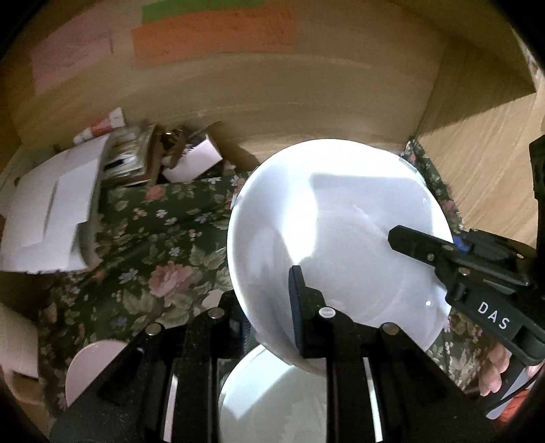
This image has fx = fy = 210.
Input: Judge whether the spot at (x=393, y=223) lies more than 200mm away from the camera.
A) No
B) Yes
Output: A
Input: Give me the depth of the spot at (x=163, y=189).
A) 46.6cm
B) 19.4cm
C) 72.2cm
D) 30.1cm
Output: B
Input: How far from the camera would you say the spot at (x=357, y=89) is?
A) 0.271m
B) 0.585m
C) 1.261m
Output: A
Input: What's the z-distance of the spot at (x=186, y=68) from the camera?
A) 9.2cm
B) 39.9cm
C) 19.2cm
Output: C
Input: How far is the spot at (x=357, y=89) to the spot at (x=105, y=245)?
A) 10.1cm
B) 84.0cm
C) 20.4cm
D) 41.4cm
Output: D
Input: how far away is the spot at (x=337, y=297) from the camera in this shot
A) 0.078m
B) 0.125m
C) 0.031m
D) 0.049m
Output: B
